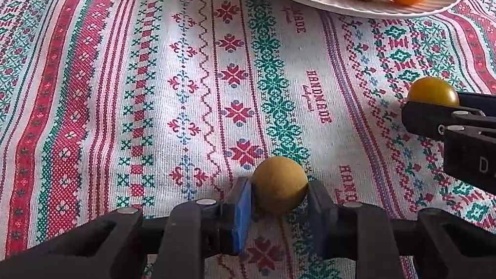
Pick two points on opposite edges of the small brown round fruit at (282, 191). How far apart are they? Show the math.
Physical size ~ 2.5 cm
Opposite edges: (266, 159), (291, 209)
Size in pixels = sqrt((291 - 266)**2 + (209 - 159)**2) = 56 px
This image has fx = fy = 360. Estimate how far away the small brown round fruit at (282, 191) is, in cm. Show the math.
Distance from the camera = focal length * physical size / size in pixels = 360 * 2.5 / 56 = 16.1 cm
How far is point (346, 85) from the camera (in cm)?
22.9
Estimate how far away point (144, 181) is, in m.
0.167
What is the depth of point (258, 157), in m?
0.189
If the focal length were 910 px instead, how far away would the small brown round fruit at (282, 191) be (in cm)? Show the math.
Distance from the camera = focal length * physical size / size in pixels = 910 * 2.5 / 56 = 40.6 cm
